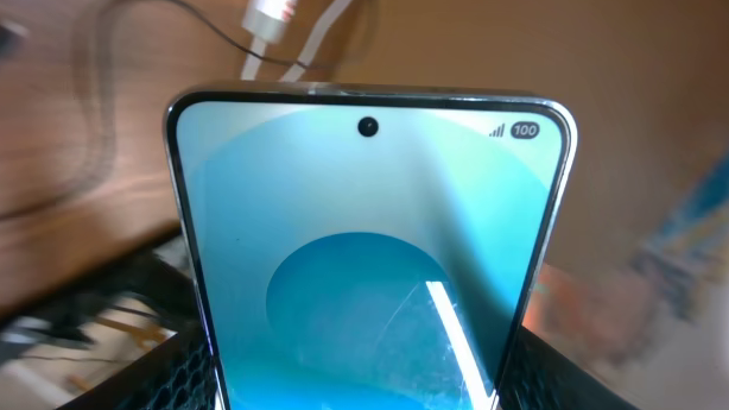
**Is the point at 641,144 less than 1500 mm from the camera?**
yes

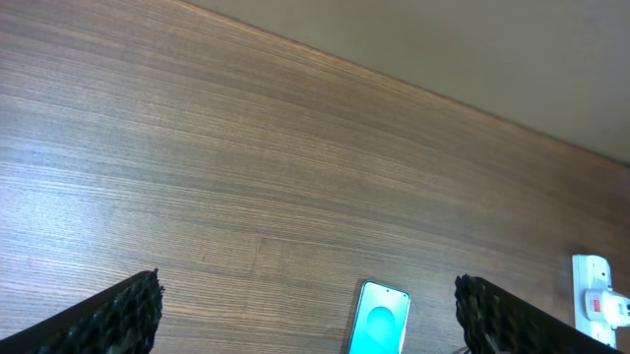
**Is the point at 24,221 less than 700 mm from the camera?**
yes

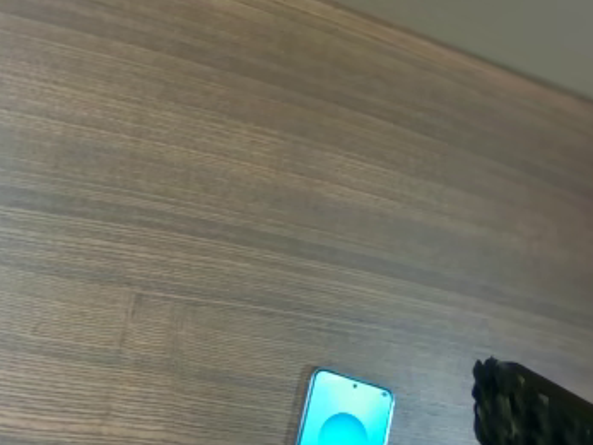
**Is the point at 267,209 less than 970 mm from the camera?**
yes

